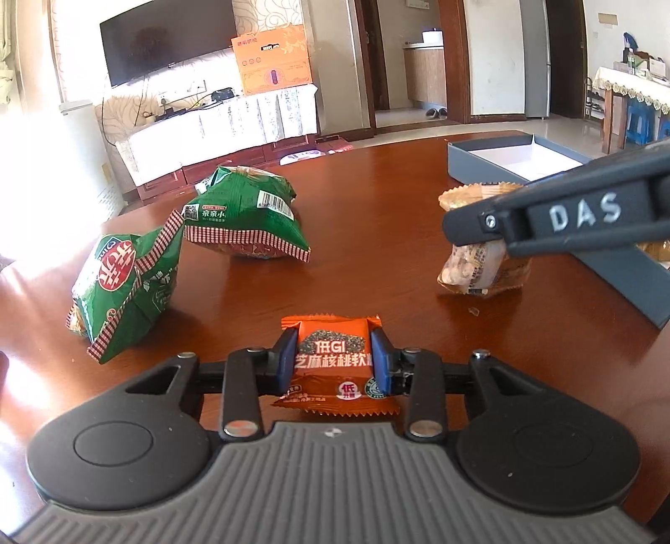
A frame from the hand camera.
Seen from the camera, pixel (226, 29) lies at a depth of one hundred fifty-eight centimetres.
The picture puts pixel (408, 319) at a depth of nineteen centimetres.
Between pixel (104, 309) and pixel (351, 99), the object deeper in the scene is pixel (351, 99).
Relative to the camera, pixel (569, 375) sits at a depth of thirteen centimetres.
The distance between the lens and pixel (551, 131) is two hundred forty-three centimetres.
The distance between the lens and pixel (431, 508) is four centimetres.
